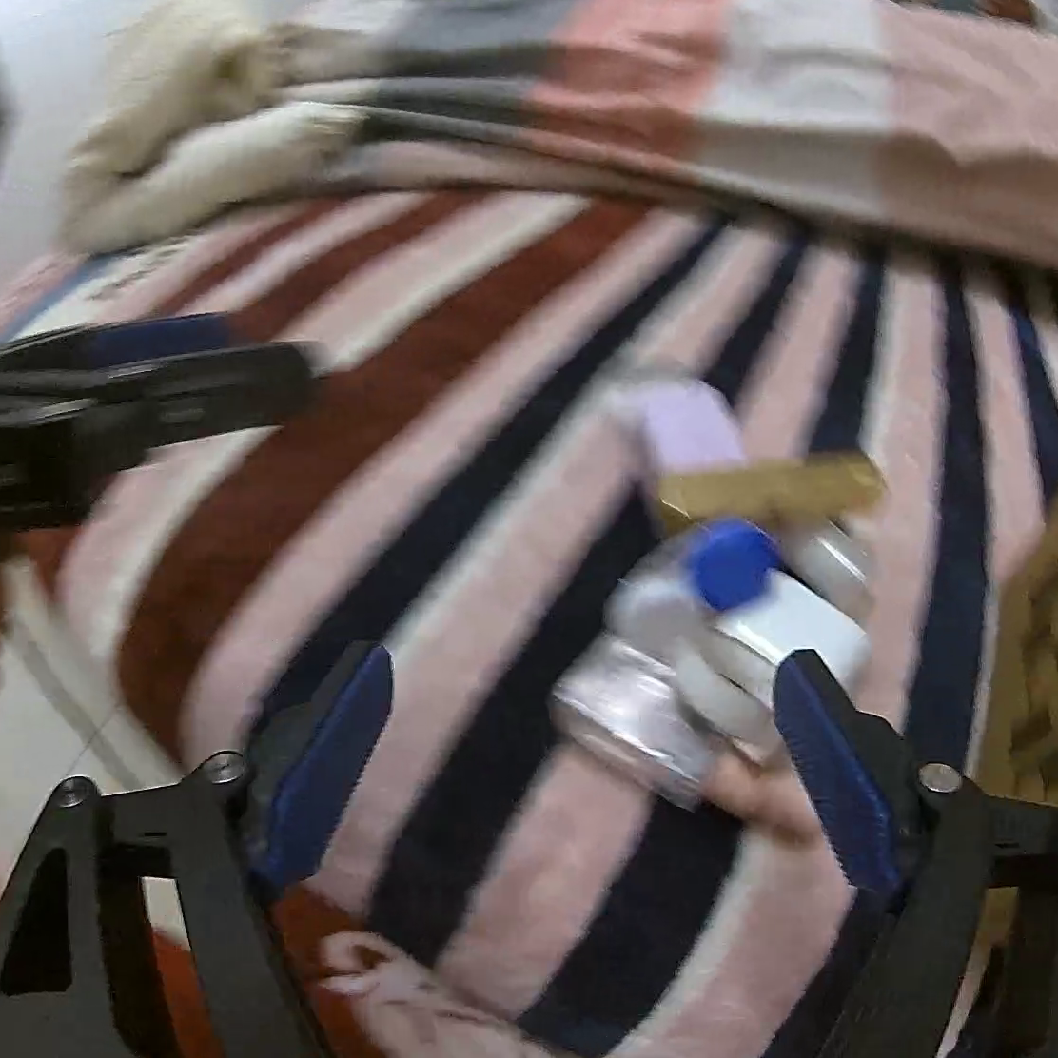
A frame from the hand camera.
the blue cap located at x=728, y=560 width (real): 31 mm.
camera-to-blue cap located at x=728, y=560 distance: 184 mm.
